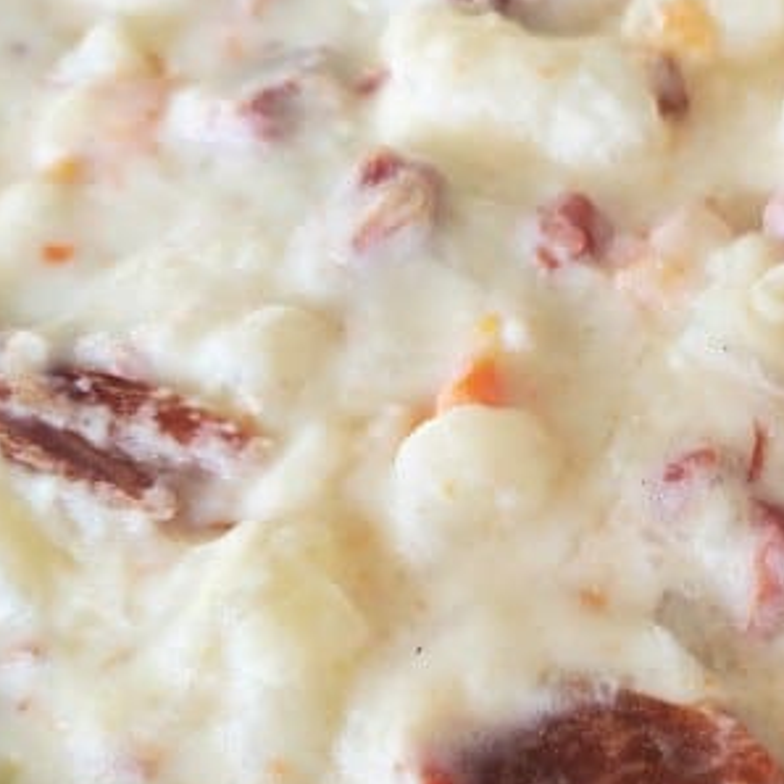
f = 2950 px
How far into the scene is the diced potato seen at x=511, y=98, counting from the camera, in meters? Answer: 0.283 m.
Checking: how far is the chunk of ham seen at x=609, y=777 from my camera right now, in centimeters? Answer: 24.9 cm.
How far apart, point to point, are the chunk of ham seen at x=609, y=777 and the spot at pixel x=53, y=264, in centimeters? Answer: 7.8 cm.
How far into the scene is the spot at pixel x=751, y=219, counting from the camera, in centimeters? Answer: 28.3 cm.
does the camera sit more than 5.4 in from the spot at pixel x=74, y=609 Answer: Yep.
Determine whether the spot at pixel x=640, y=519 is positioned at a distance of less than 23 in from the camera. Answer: Yep.
